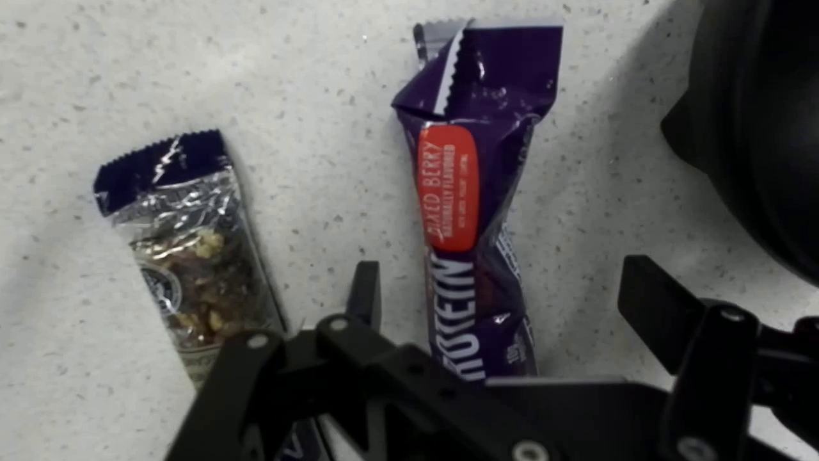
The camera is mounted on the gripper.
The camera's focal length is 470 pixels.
The real-world width of the red label is close to 18 mm.
A ruler laid along the red label would read about 37 mm.
The red label sits 134 mm from the camera.
